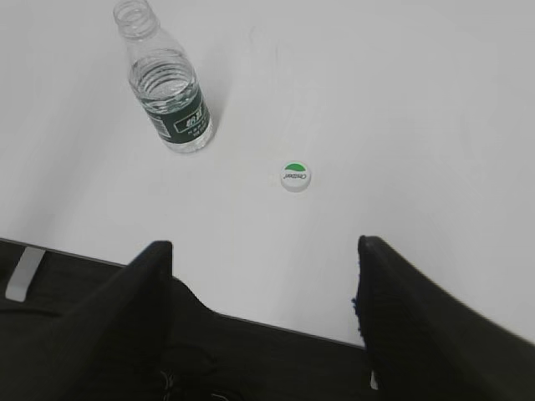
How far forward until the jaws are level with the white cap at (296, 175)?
Roughly 286 mm.
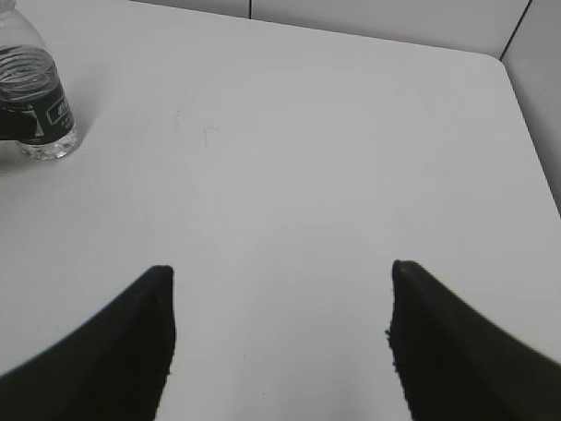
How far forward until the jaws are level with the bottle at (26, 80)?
Roughly 306 mm.
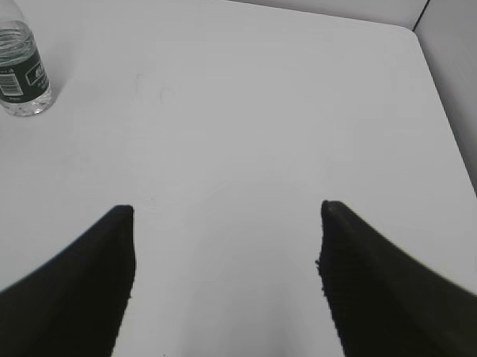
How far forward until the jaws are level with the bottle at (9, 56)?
Roughly 308 mm.
